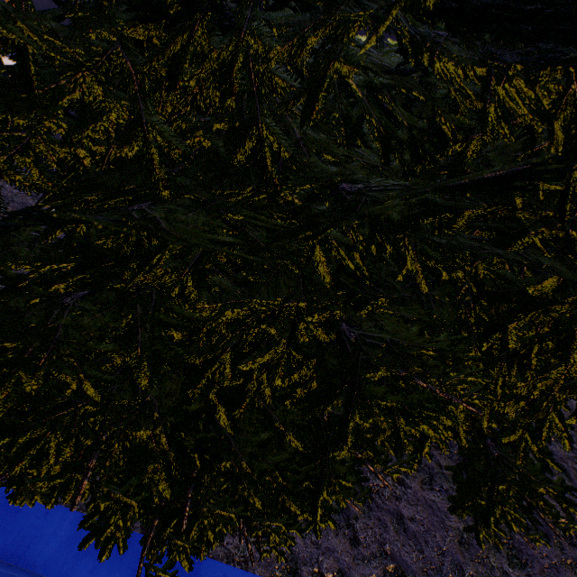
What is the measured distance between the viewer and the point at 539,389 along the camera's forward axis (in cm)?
294

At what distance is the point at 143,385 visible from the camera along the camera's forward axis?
46.8 inches

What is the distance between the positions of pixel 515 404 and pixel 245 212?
3.74 meters

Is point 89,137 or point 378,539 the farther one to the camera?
point 378,539

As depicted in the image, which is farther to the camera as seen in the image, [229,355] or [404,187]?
[229,355]

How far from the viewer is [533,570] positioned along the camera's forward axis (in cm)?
346

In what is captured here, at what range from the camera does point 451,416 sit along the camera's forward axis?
165 centimetres

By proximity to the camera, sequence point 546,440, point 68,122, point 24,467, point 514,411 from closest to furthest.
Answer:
point 24,467, point 68,122, point 546,440, point 514,411

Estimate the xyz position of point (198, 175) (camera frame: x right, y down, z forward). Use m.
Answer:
(-0.43, -0.54, 1.37)

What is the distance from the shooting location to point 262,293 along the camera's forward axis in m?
1.75

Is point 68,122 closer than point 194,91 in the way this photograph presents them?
No

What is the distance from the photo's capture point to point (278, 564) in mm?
3141

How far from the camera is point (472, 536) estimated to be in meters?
3.59

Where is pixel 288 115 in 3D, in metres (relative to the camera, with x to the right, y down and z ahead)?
(0.00, -0.94, 1.58)

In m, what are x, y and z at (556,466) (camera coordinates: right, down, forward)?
(2.92, 1.94, 3.14)

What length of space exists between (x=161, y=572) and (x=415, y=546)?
2.88 metres

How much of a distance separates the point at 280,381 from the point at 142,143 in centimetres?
119

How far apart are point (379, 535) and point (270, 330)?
347 cm

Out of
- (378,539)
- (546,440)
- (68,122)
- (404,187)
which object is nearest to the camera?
(404,187)

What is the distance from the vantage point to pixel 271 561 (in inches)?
124

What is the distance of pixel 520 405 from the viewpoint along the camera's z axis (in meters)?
3.20

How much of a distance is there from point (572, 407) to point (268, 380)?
6.22m

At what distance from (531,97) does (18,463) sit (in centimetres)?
307
